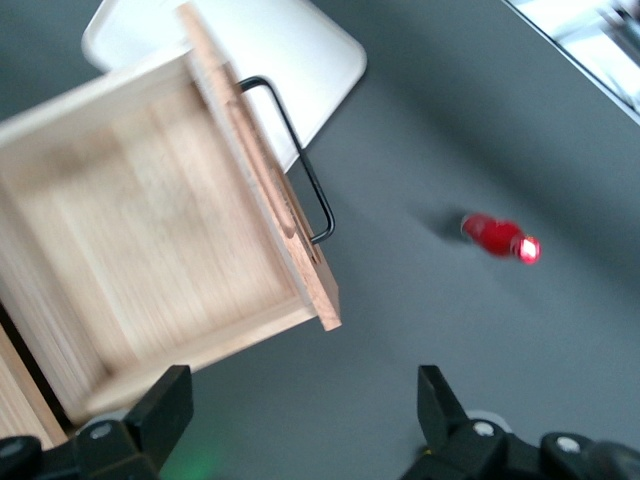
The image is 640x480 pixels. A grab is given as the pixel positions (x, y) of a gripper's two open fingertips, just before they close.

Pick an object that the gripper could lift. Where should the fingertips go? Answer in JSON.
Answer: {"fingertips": [[505, 263], [522, 225]]}

